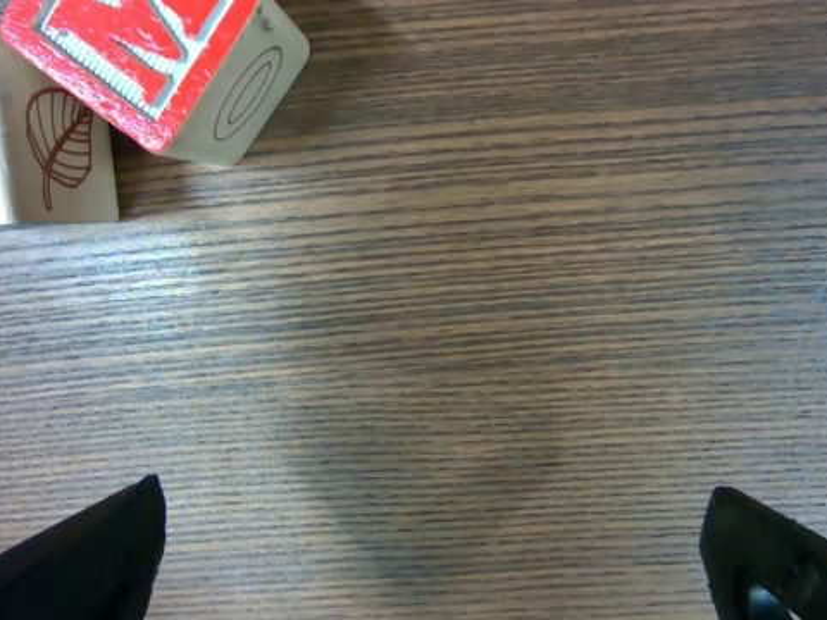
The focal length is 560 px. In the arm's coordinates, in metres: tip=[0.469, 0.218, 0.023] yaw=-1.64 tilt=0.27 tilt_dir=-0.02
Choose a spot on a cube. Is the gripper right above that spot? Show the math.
Cube: at (0, 161)
Spot straight below the gripper: (435, 441)
Error right in the picture ≈ -0.068 m
Error up in the picture ≈ 0.058 m
Picture right, in the arm's axes = (cos(yaw), sin(yaw)) = (cos(-1.64), sin(-1.64)) = (-0.069, -0.998)
Picture up, in the arm's axes = (-sin(yaw), cos(yaw)) = (0.998, -0.069)
Move = error right * picture right + error up * picture up = -0.068 * (-0.069, -0.998) + 0.058 * (0.998, -0.069) = (0.063, 0.064) m
Goal = tip + move = (0.469, 0.218) + (0.063, 0.064) = (0.532, 0.282) m
Distance to move = sqrt(0.063^2 + 0.064^2) = 0.090 m
Lined up (within 0.02 m)? 0.090 >= 0.02, so no
